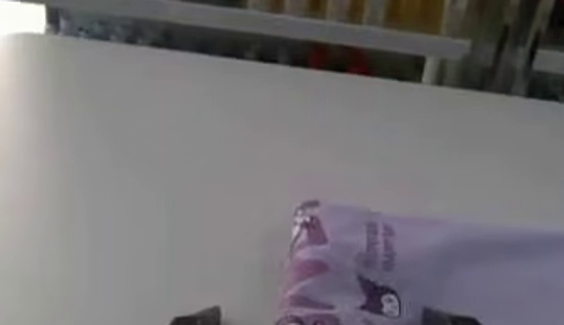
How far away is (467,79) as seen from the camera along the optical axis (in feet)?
3.452

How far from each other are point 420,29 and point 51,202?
888 millimetres

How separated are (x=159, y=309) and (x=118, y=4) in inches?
34.64

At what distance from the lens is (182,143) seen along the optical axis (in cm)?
37.4

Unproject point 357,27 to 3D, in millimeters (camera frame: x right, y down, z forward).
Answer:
(138, -244, 1024)

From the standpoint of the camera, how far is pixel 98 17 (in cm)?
128.0

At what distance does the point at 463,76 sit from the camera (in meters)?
1.064

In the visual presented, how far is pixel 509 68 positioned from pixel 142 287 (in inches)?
34.73

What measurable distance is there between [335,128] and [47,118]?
0.676 feet

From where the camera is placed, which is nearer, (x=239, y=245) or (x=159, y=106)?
(x=239, y=245)

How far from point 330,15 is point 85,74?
660mm

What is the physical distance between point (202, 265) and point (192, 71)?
264 millimetres

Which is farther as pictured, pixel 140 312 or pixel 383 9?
pixel 383 9

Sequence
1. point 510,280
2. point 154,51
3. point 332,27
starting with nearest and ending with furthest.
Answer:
1. point 510,280
2. point 154,51
3. point 332,27

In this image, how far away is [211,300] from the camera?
0.247m

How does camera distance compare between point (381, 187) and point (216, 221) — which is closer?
point (216, 221)

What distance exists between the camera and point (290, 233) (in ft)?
0.987

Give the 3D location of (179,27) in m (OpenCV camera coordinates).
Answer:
(-0.234, -0.306, 1.291)

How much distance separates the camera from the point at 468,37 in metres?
1.039

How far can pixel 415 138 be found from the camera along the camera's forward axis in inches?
16.93

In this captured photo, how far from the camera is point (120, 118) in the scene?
15.55 inches

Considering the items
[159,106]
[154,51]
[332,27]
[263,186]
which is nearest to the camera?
[263,186]

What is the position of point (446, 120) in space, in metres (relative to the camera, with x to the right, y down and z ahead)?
(0.140, -0.035, 0.473)
